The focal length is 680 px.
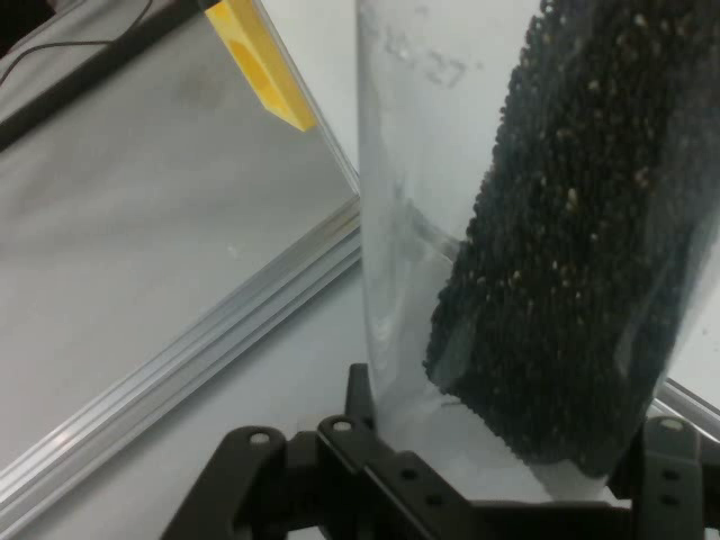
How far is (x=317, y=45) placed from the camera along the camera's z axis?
593 millimetres

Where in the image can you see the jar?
(529, 225)

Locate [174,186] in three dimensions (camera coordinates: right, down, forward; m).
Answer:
(-0.364, -0.163, 1.336)

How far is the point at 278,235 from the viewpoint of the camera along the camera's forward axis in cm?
110.4

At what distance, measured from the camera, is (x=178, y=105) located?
1.566 m

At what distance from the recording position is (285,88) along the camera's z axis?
0.859 m

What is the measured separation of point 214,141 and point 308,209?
1.255ft

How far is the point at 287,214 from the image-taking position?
1133mm

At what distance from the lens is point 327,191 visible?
113.1 cm

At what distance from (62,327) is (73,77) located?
0.636 m

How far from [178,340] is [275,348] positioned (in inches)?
5.19

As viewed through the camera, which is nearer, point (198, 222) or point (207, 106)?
point (198, 222)

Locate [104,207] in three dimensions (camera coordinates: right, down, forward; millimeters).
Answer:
(-521, -125, 1389)

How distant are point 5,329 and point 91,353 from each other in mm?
257

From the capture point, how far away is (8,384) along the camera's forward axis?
1.119 meters

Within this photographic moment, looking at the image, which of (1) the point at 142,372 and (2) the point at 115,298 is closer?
(1) the point at 142,372

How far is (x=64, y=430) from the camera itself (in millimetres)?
895
